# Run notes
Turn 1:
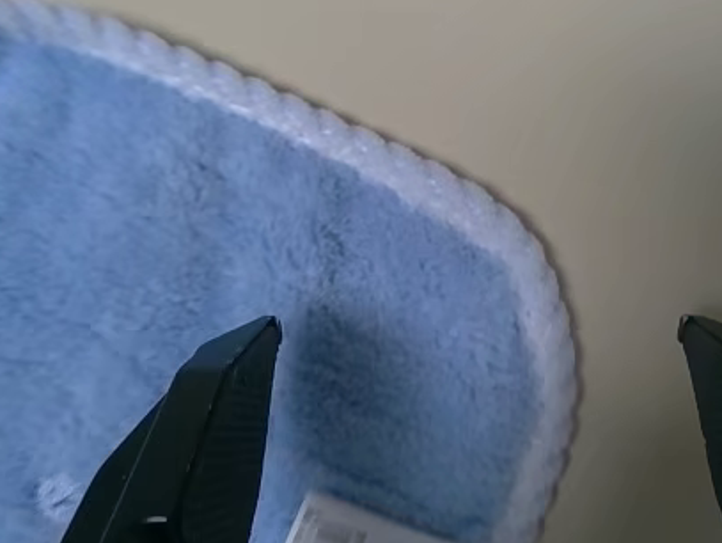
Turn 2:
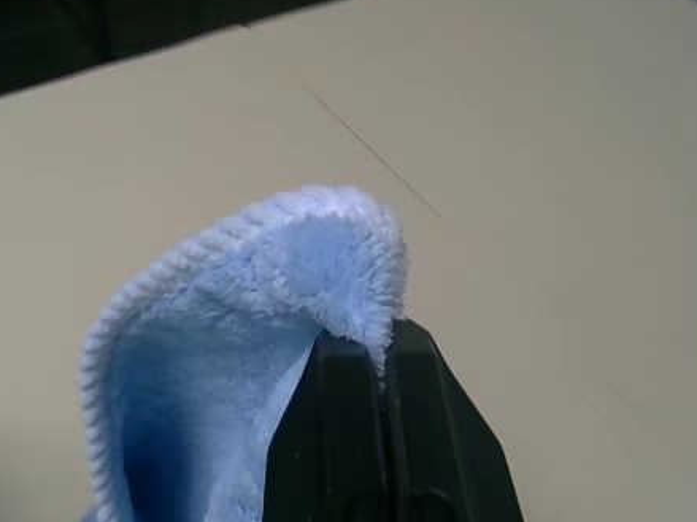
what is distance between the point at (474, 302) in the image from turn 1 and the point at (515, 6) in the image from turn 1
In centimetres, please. Around 6.3 centimetres.
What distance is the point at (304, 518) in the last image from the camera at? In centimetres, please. Around 8.1 centimetres.
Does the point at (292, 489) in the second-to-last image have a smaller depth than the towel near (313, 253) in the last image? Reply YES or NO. NO.
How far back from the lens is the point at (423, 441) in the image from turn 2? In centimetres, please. Around 9.0 centimetres.
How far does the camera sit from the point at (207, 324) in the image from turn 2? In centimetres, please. Around 13.5 centimetres.
